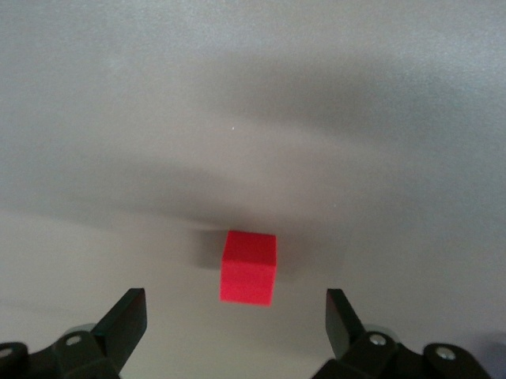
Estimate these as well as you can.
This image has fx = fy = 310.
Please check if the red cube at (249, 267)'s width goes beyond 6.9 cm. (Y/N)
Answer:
N
